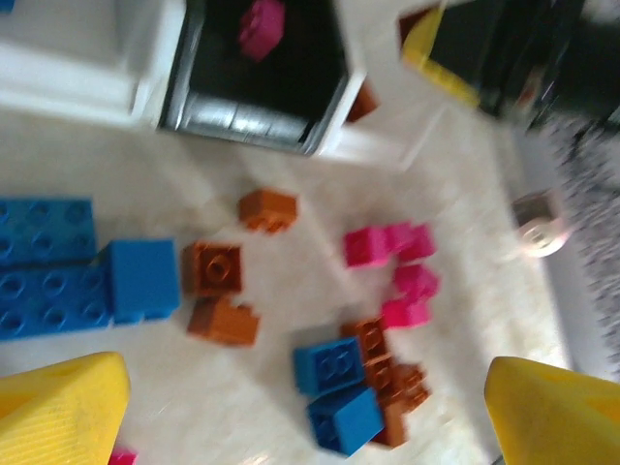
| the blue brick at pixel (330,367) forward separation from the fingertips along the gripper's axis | 5 in |
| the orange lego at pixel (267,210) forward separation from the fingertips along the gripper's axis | 7 in |
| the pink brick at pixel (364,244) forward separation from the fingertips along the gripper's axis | 8 in |
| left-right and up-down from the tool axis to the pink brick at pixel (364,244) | right: 2 in, then down: 3 in |
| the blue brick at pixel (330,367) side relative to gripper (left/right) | right |
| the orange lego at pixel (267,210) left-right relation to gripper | left |
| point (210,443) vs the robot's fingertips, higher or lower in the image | lower |
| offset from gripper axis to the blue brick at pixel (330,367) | right: 1 in, then down: 5 in |
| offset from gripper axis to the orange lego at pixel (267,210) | left: 1 in, then down: 1 in |
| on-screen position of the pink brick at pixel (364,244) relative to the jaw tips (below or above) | above |
